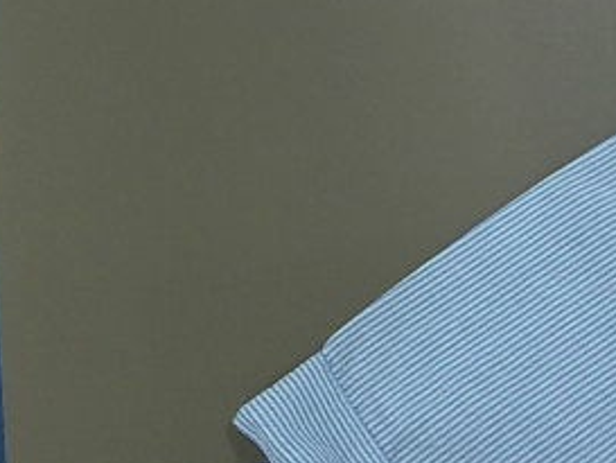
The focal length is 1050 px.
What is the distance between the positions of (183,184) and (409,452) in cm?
13.8

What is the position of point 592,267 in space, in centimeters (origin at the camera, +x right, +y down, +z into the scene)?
(11.5, 1.4, 42.9)

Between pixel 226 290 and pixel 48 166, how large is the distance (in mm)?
89

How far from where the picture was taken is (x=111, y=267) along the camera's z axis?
415 millimetres

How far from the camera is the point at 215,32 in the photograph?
1.465 ft

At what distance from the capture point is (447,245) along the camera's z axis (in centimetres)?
43.1

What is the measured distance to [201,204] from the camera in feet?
1.394

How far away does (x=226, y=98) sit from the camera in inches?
17.26

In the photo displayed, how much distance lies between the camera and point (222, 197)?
42.6 centimetres

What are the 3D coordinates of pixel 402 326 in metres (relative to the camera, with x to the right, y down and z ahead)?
(0.037, 0.037, 0.415)

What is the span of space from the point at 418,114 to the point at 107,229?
13.9cm

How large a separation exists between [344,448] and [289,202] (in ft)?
0.328

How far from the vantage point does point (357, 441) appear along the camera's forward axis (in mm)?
402

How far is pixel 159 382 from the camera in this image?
404 mm

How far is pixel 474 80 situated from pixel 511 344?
4.52 inches

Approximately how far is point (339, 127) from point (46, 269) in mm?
133

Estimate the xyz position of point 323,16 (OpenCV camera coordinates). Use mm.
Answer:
(7, -93, 453)

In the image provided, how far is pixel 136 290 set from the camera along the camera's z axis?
1.355 ft
